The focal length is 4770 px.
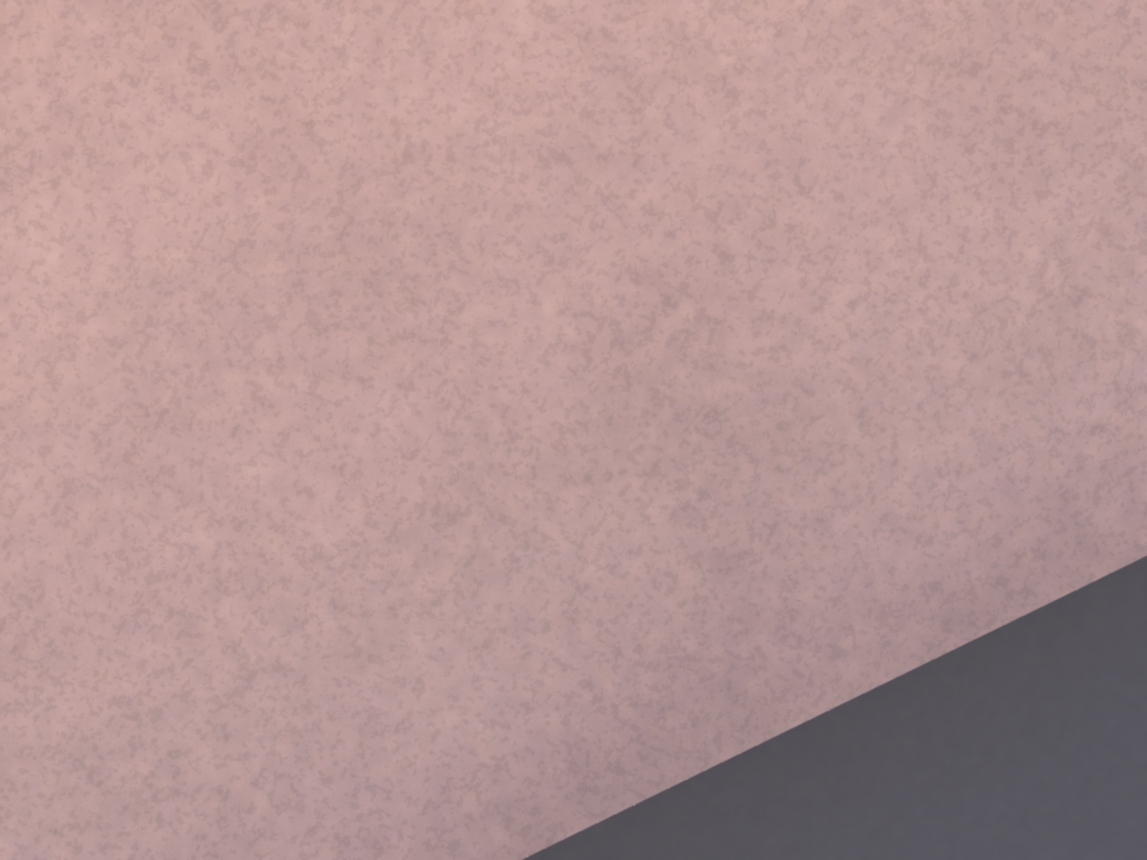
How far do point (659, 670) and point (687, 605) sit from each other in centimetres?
1.4

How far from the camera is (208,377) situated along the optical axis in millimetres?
865

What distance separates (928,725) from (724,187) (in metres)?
0.106

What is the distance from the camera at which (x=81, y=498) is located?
0.868 meters

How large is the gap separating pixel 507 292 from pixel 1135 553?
0.133m

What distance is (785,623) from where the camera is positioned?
2.943 ft

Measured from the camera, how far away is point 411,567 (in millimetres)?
882

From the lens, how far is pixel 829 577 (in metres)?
0.896

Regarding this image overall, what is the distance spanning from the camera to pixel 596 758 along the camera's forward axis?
2.950 ft

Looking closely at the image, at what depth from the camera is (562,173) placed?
0.864 m

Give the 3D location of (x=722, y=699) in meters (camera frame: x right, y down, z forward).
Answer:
(0.028, 0.051, 0.900)

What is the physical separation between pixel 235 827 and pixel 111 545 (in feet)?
0.200

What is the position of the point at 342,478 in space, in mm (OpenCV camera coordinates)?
(-42, 9, 875)

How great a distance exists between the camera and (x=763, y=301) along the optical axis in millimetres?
877

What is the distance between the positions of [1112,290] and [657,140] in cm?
9.2

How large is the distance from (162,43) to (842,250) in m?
0.131

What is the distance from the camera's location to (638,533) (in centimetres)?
88.7

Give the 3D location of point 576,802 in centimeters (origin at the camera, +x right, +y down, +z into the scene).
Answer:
(0.1, 7.0, 90.1)
